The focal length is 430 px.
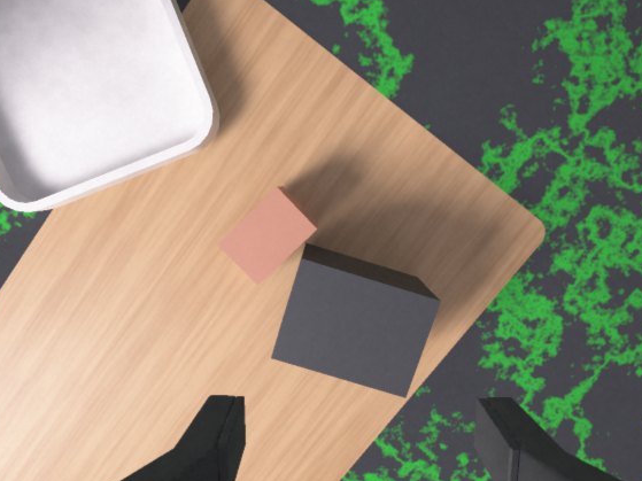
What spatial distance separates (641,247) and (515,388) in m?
0.121

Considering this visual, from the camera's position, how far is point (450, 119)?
0.266 metres

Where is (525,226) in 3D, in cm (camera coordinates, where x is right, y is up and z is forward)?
(13.0, 0.9, 27.4)

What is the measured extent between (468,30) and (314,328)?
19.7 cm

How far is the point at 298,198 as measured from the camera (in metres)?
0.272

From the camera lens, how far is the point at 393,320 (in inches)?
8.81

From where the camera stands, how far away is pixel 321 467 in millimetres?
298

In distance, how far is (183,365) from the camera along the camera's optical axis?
0.288 m

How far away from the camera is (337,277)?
0.221m

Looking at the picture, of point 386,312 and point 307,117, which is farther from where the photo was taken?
point 307,117

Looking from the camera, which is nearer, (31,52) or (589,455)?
(31,52)

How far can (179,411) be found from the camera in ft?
0.959

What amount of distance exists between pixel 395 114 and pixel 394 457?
9.06 inches

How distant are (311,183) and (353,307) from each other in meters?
0.088

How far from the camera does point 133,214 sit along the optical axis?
0.274 m

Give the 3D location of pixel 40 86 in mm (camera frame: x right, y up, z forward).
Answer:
(-169, 93, 261)

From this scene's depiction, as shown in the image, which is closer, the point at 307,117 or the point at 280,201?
the point at 280,201
